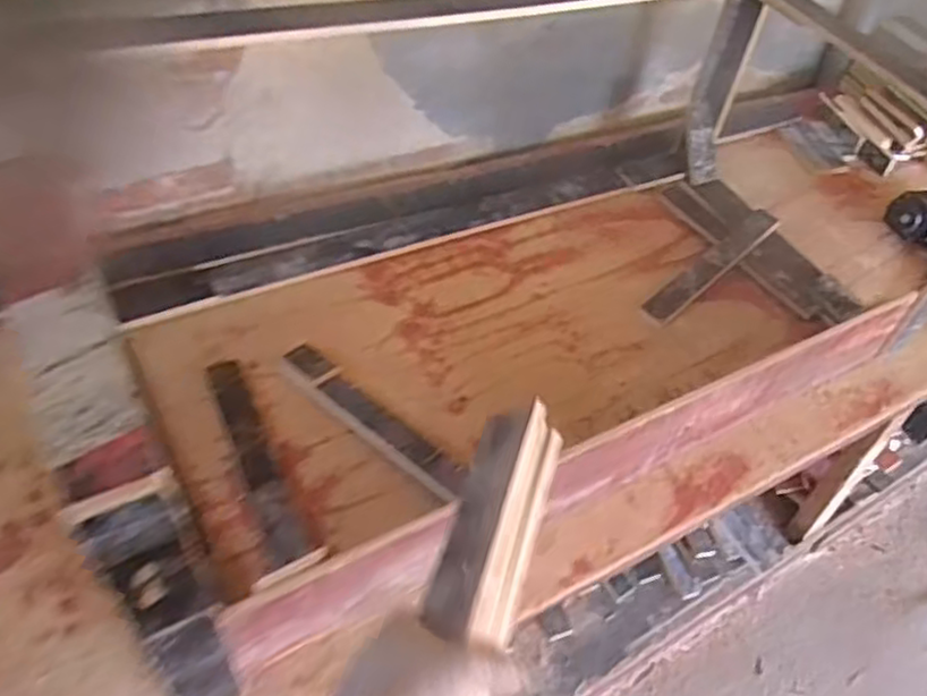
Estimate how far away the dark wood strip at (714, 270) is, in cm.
136.3
